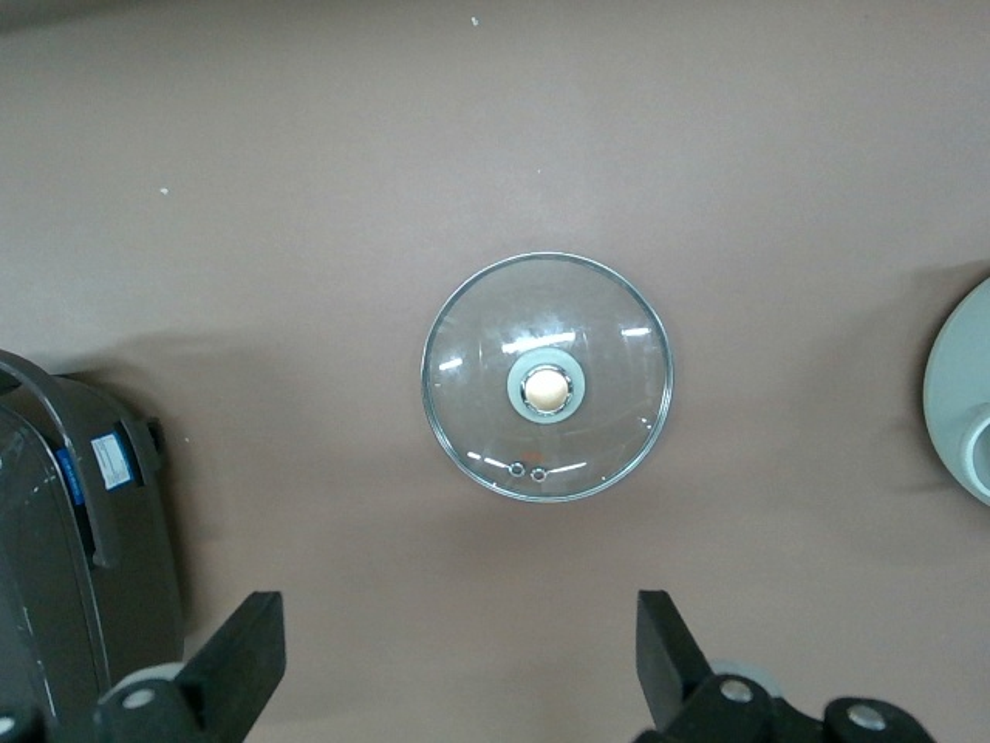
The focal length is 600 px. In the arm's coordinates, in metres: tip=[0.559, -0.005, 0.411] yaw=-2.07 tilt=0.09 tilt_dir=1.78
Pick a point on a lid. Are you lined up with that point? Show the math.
Lid: at (548, 364)
Spot straight below the gripper: (517, 386)
Error right in the image ≈ 0.027 m
Error up in the image ≈ 0.019 m
Image right, in the arm's axes = (cos(yaw), sin(yaw)) = (cos(-2.07), sin(-2.07)) = (-0.479, -0.878)
Image up, in the arm's axes = (-sin(yaw), cos(yaw)) = (0.878, -0.479)
Move = error right × image right + error up × image up = 0.027 × (-0.479, -0.878) + 0.019 × (0.878, -0.479) = (0.004, -0.033) m
Goal = tip + move = (0.559, -0.005) + (0.004, -0.033) = (0.563, -0.038) m
Distance to move = √(0.004² + (-0.033)²) = 0.033 m
Lined up (within 0.02 m)? 0.033 ≥ 0.02, so no
